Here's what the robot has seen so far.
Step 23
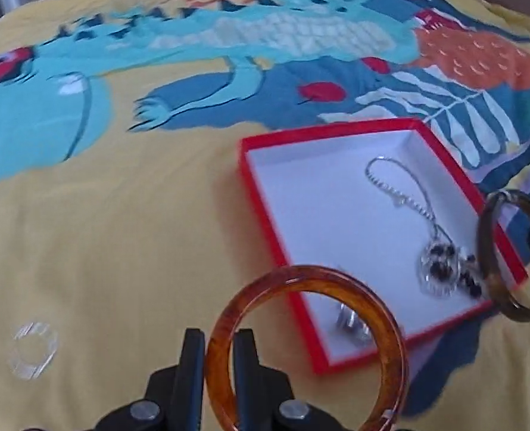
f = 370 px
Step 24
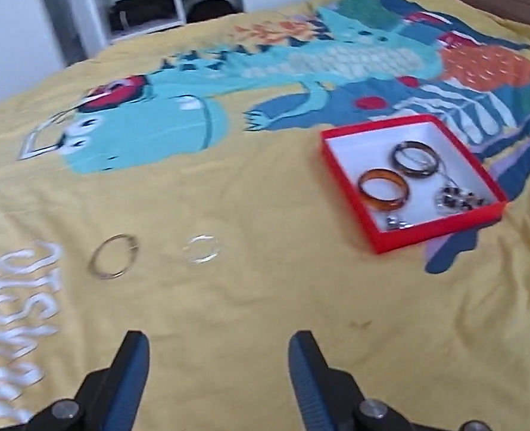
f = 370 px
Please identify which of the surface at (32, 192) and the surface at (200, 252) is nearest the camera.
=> surface at (200, 252)
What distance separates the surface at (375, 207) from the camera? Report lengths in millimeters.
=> 460
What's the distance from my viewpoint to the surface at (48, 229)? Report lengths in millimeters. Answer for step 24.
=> 486
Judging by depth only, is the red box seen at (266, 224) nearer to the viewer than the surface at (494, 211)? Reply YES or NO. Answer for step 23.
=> NO.
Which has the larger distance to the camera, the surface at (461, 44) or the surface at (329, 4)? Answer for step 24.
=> surface at (329, 4)
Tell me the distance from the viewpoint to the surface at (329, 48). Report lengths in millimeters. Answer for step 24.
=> 870
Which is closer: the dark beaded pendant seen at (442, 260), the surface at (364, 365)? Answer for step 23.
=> surface at (364, 365)
